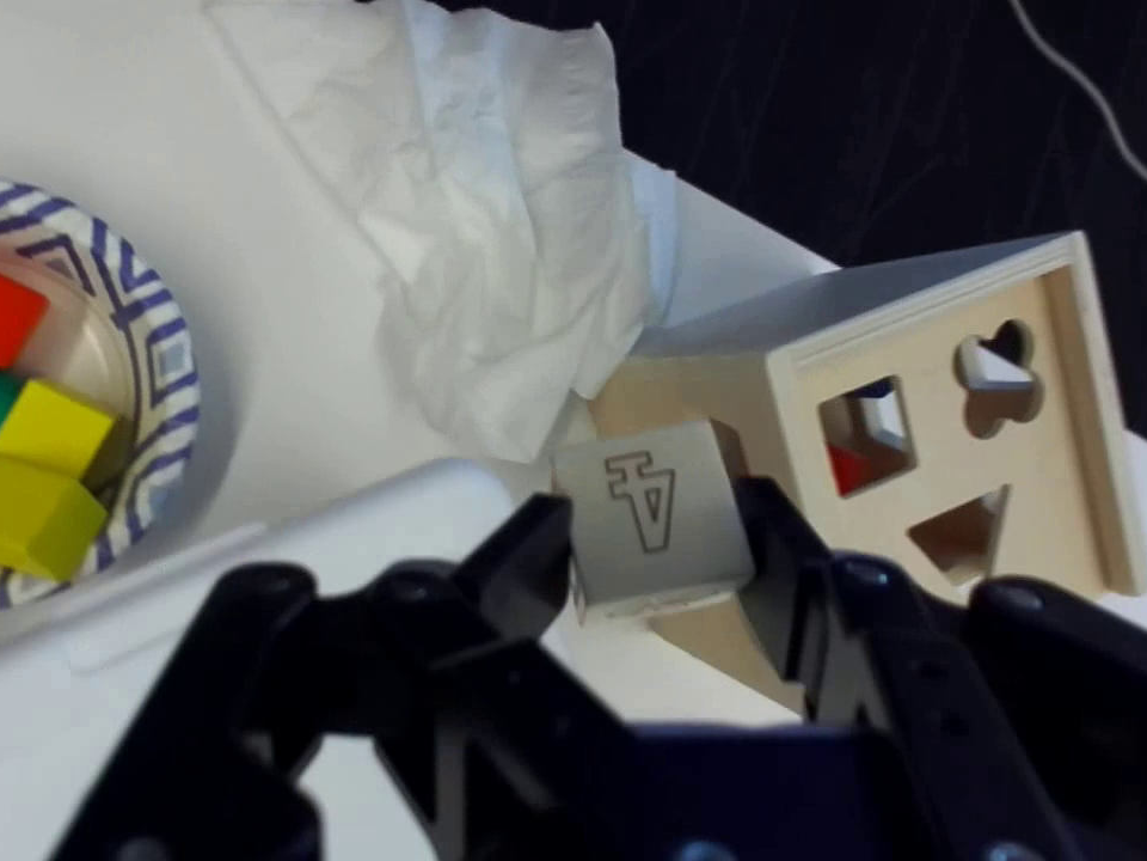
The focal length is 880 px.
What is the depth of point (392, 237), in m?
0.372
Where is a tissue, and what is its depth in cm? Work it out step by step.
Pixel: (448, 111)
Opposite edges: (362, 236), (618, 106)
Size in the image = √((618 - 362)² + (236 - 106)²) = 287 px
Real size ≈ 12.8 cm
Distance = focal length × real size / size in the image = 880 × 12.8 / 287 = 39.2 cm
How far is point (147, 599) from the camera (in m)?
0.249
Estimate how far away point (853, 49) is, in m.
1.453
